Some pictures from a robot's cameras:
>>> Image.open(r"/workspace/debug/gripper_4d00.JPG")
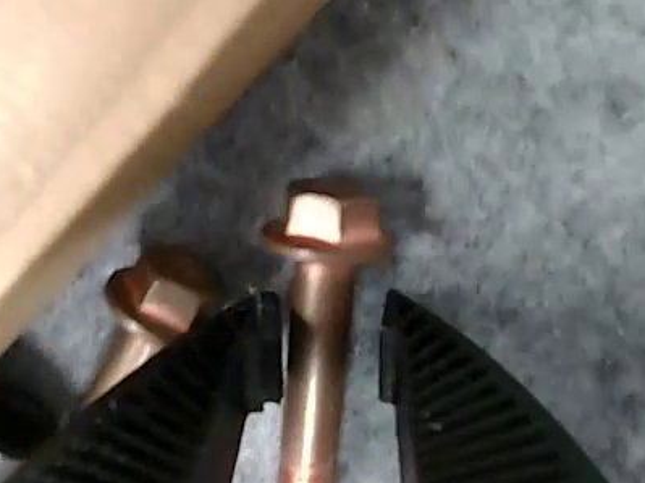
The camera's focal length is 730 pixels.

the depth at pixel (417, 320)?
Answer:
0.112 metres.
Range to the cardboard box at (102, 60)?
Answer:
0.119 metres.
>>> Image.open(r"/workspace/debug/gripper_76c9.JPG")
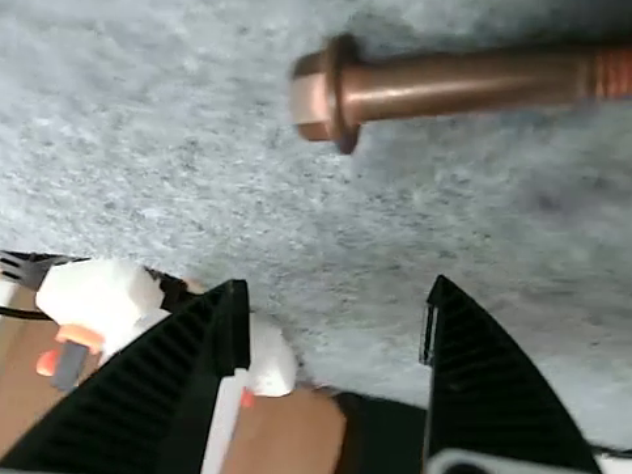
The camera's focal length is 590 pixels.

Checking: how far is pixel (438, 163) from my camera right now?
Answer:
0.137 metres.
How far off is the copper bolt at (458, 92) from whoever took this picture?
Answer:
0.102 metres.
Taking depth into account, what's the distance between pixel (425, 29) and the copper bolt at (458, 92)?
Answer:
0.013 metres.
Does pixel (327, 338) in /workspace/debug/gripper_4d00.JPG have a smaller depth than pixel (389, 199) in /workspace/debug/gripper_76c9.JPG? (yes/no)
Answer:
Yes.
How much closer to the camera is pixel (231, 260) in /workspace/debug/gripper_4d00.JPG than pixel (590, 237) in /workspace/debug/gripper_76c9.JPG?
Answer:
0.032 metres.
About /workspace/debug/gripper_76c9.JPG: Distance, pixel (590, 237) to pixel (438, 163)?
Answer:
0.048 metres.
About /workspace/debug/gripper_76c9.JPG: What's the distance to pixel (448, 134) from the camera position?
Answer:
0.128 metres.
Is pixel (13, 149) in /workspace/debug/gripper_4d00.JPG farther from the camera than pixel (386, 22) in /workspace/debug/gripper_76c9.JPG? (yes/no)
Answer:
Yes.
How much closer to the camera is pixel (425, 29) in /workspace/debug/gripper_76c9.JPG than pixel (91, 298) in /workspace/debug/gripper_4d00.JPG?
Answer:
0.025 metres.
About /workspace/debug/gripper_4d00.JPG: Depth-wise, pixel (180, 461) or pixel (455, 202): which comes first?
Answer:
Pixel (180, 461).
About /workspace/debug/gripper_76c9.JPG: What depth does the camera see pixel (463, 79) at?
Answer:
0.101 metres.
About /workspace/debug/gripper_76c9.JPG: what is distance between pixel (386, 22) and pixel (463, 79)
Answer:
0.017 metres.
